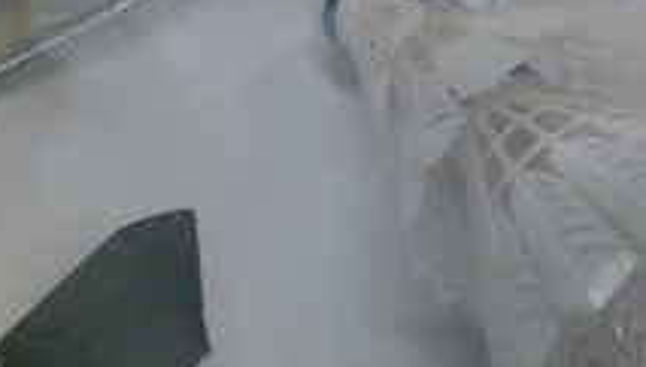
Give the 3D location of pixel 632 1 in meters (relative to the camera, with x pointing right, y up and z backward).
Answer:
(0.085, 0.050, -0.176)

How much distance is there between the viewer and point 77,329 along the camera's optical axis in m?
0.068

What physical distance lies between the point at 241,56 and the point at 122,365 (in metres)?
0.141

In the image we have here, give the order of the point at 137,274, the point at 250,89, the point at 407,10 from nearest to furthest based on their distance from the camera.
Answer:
1. the point at 137,274
2. the point at 407,10
3. the point at 250,89

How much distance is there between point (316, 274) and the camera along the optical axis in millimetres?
147

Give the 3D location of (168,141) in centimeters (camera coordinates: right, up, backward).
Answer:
(-4.2, 1.1, -18.4)

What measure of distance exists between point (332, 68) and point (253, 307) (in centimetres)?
7.5

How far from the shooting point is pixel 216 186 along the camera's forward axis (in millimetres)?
170

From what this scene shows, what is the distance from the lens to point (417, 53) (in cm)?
11.8

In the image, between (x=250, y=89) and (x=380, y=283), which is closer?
(x=380, y=283)

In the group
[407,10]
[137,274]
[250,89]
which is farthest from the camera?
[250,89]

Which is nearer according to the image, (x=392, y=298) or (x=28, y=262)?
(x=392, y=298)

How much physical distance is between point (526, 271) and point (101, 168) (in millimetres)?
133

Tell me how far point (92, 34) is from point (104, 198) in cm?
7.3

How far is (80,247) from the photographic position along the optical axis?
0.168 meters

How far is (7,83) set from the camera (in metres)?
0.217

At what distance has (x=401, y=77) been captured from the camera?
12.0 centimetres

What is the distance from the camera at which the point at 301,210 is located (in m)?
0.159

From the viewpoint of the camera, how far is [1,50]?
0.211 metres

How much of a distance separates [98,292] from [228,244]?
0.275ft

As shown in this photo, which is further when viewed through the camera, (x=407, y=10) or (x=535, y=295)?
(x=407, y=10)

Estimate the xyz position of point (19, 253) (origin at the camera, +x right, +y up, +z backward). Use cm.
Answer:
(-7.5, -1.8, -17.1)
